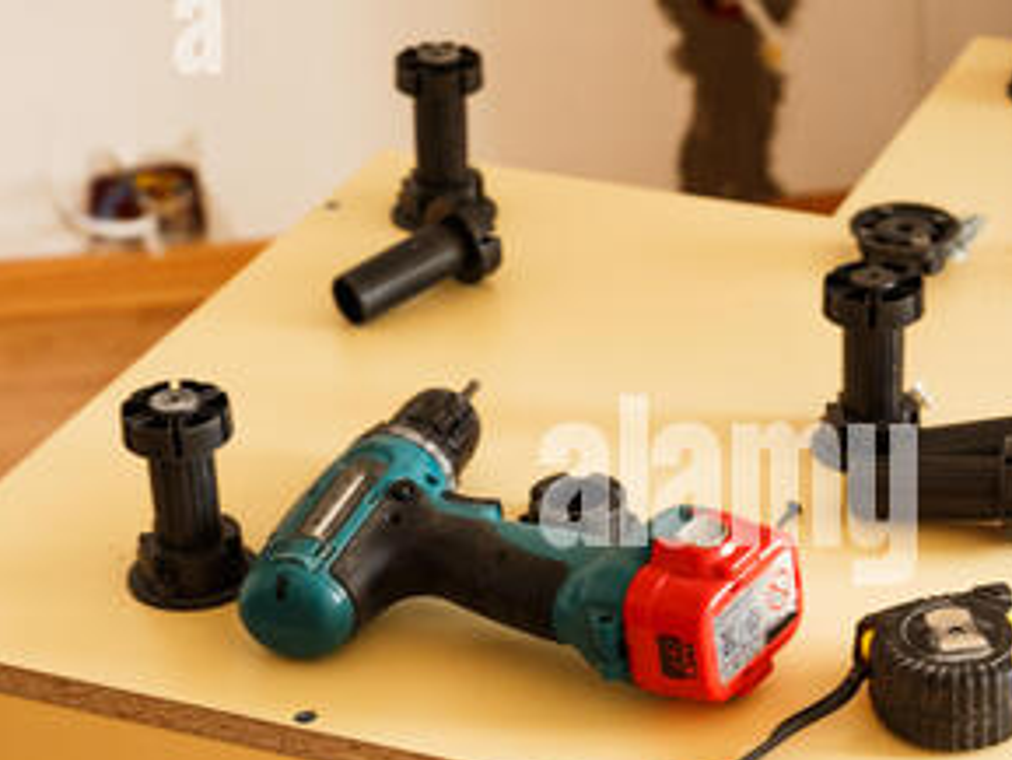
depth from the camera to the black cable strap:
5 feet
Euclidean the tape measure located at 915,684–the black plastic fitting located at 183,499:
1 foot
